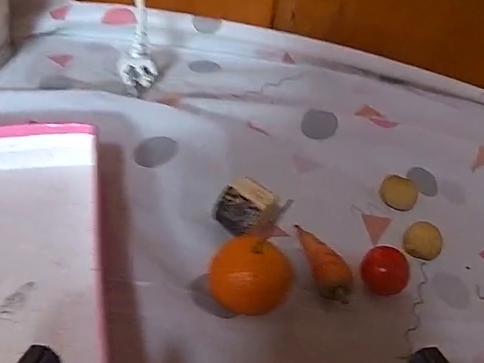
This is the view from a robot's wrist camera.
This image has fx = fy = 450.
If a strip of tape covers one side edge of the picture far enough to hide the red tomato near (385, 266) but not the orange near (250, 277), which edge is it on: left or right? Answer in JSON.
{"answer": "right"}
If the carrot were nudged slightly to the left from the camera's view, would the carrot and the orange near (250, 277) end up further apart or closer together? Answer in JSON.
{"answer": "closer together"}
